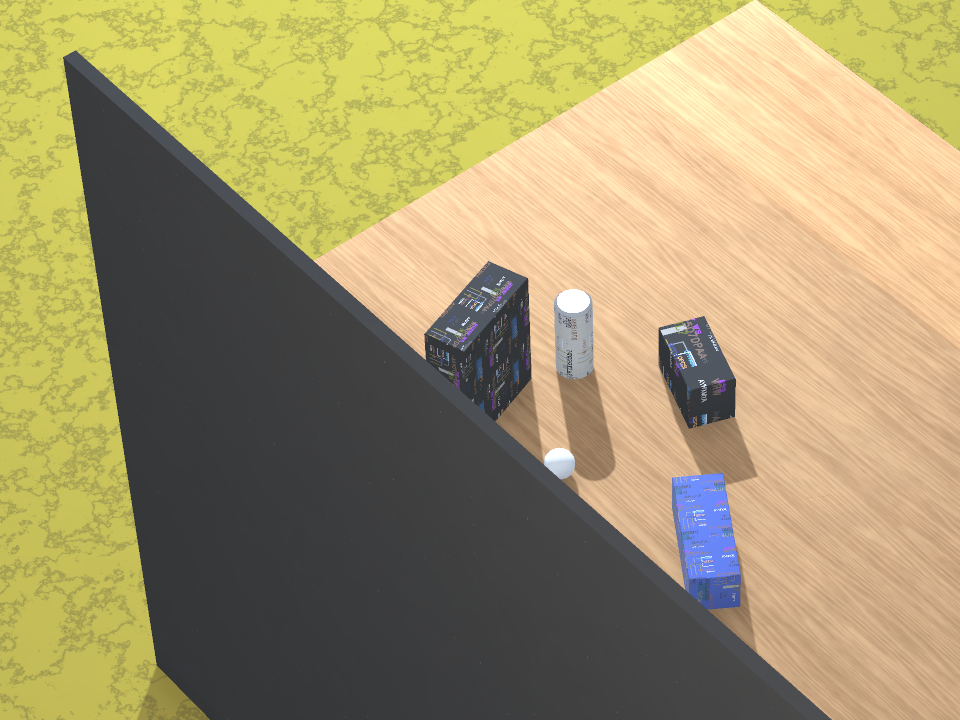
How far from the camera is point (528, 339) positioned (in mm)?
5250

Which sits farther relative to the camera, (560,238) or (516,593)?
(560,238)

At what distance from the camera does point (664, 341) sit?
17.231 feet

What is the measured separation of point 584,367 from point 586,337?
0.191ft

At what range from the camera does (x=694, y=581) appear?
4975 millimetres

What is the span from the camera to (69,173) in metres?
6.58

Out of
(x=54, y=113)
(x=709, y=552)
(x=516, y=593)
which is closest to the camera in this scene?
(x=516, y=593)

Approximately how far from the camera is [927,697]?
4910 mm

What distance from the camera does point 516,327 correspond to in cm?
519.8

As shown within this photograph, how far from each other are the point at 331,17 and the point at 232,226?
84.13 inches

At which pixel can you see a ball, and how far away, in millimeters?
(560, 462), 5155 millimeters

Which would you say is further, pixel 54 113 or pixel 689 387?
pixel 54 113

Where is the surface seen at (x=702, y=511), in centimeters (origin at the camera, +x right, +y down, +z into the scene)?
(29.5, 20.1, 505.2)

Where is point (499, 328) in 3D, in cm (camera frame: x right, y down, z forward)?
(2.6, -4.3, 514.9)

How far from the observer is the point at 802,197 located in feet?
18.18

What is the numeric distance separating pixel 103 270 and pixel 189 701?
88.3 cm

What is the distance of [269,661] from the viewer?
5419 millimetres

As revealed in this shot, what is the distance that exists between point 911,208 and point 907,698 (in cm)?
89.8
